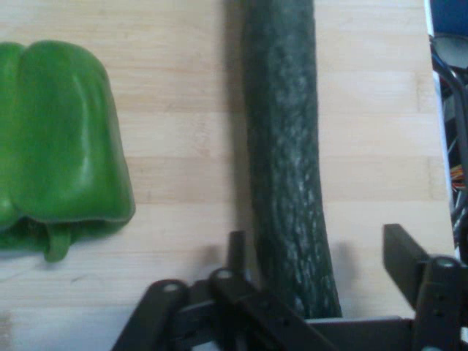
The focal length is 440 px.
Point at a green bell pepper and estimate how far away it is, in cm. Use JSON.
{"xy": [59, 139], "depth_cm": 16.3}
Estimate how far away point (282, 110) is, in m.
0.196
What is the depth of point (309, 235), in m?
0.186
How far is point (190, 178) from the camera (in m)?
0.225
